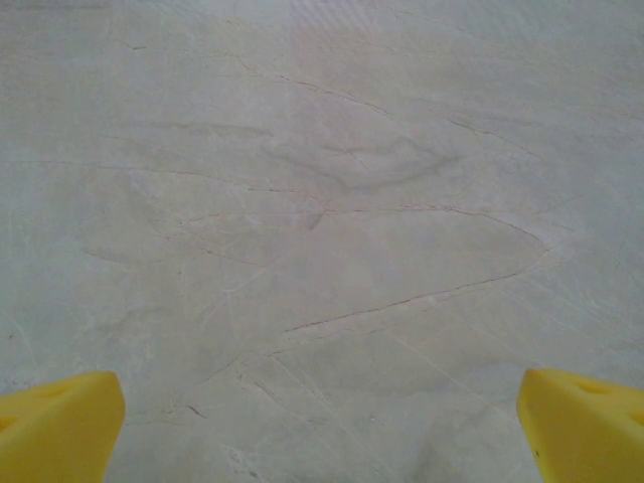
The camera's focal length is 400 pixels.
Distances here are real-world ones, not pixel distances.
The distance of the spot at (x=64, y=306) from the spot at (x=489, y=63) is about 266 millimeters.
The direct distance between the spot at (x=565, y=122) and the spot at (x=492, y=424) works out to 176 millimeters.
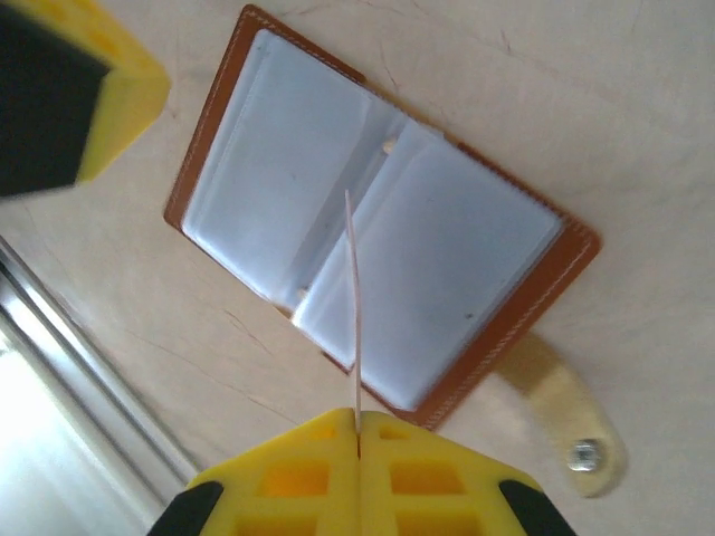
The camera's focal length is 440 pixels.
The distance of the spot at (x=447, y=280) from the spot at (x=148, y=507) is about 246 millimeters.
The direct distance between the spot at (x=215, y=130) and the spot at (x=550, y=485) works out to 198 millimeters.
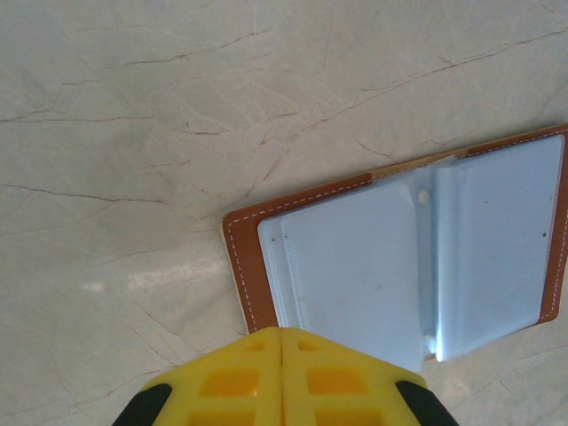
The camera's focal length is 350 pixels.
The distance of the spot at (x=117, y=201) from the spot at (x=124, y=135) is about 21 millimeters.
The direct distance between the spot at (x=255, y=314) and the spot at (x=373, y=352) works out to 56 millimeters.
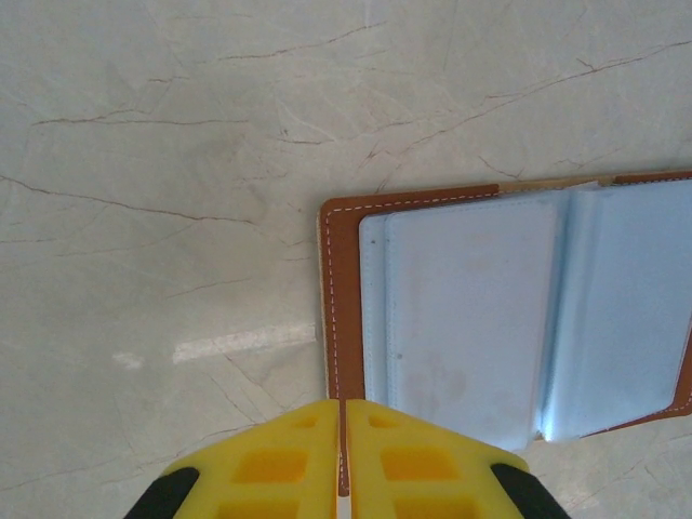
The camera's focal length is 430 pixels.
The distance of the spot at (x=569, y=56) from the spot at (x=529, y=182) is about 39 millimeters.
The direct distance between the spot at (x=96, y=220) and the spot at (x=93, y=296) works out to 21 millimeters.
